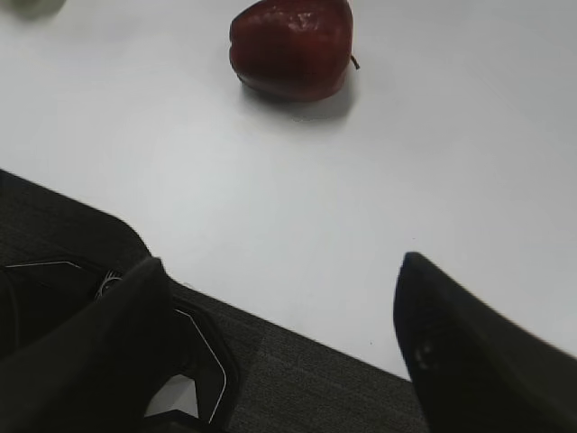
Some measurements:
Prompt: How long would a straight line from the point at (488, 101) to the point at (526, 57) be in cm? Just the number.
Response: 5.0

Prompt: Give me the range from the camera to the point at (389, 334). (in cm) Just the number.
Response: 28.6

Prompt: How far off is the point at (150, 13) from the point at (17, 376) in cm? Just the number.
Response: 31.5

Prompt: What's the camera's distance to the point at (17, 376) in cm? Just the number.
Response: 7.0

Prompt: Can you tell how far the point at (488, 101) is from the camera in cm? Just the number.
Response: 32.7

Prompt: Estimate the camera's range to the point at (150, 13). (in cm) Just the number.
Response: 33.0

